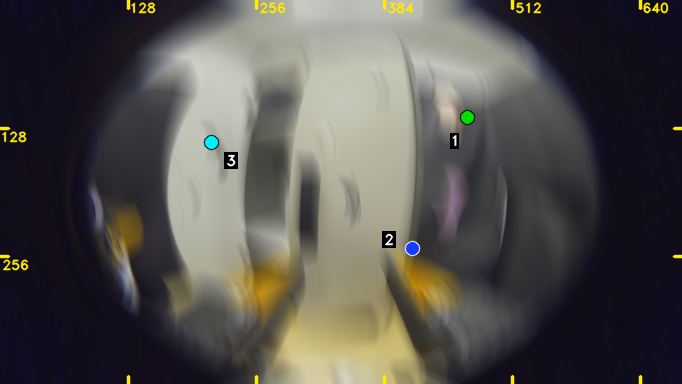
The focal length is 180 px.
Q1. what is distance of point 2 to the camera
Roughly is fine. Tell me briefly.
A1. In camera coordinates, point 2 has a depth of 841 mm.

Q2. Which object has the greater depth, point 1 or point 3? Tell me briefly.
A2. Between point 1 and point 3, the more distant from the lens is point 1.

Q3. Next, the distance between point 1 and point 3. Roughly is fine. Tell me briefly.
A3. The distance from point 1 to point 3 is 1202 mm.

